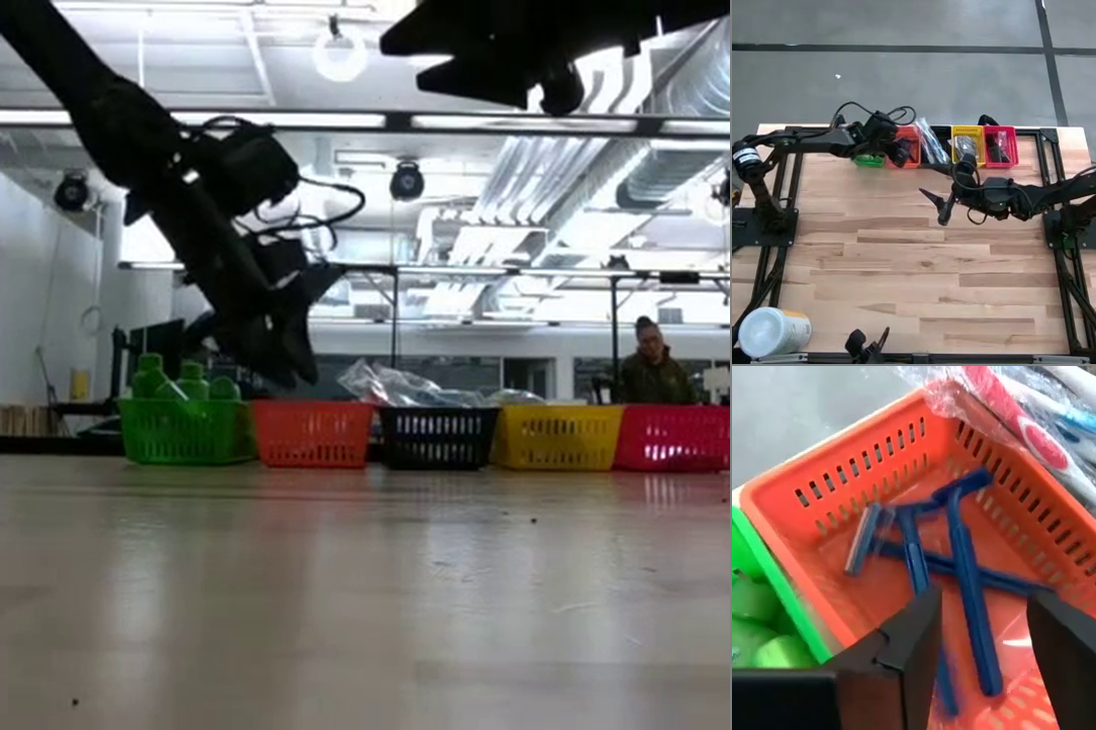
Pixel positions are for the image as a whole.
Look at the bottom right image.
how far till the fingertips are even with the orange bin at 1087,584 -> approximately 2.1 in
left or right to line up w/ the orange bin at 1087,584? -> right
